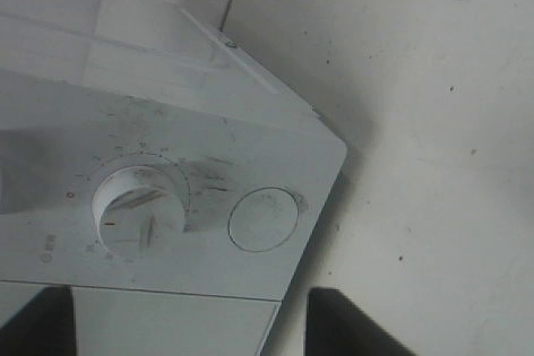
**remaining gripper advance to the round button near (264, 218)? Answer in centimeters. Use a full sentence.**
Moving straight along its axis, the tool tip reaches the level of the round button near (264, 218) after 14.1 cm.

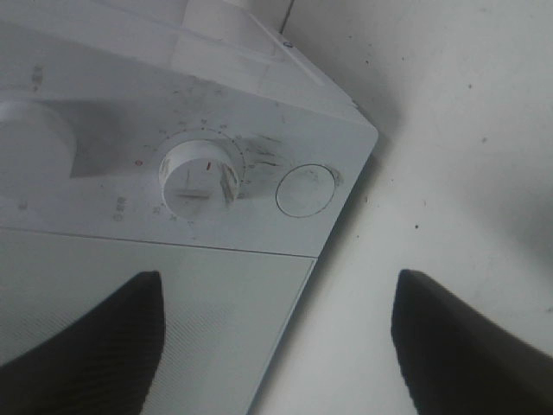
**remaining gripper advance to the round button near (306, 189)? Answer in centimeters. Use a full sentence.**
Moving straight along its axis, the tool tip reaches the level of the round button near (306, 189) after 12.7 cm.

